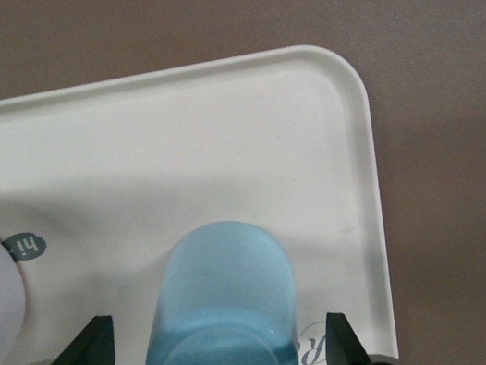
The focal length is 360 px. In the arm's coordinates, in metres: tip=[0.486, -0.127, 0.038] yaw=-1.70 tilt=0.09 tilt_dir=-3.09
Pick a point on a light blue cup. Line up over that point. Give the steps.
Light blue cup: at (224, 334)
Where the gripper would land: (221, 321)
Gap right in the image ~ 0.004 m
Gap up in the image ~ 0.020 m, after correcting for the viewing angle (in raw pixels, the point is below the landing spot)
Image right, in the arm's axes = (cos(yaw), sin(yaw)) = (cos(-1.70), sin(-1.70)) = (-0.129, -0.992)
Image up, in the arm's axes = (-sin(yaw), cos(yaw)) = (0.992, -0.129)
Move = gap right * image right + gap up * image up = 0.004 * (-0.129, -0.992) + 0.020 * (0.992, -0.129) = (0.019, -0.007) m
Target = tip + move = (0.486, -0.127) + (0.019, -0.007) = (0.505, -0.134) m
Distance to move = sqrt(0.019**2 + (-0.007)**2) = 0.02025 m
Already lined up (within 0.02 m)? 0.02025 >= 0.02, so no
